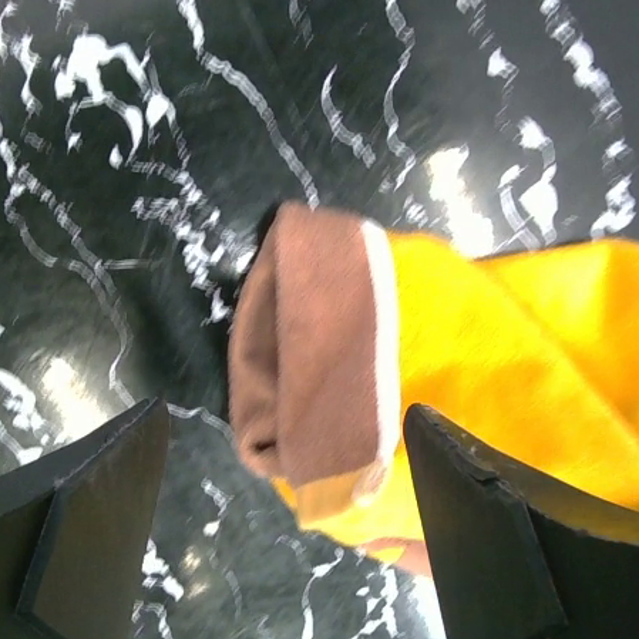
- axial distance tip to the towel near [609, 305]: 9.2cm
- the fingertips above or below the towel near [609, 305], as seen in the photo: Below
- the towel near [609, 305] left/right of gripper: Right
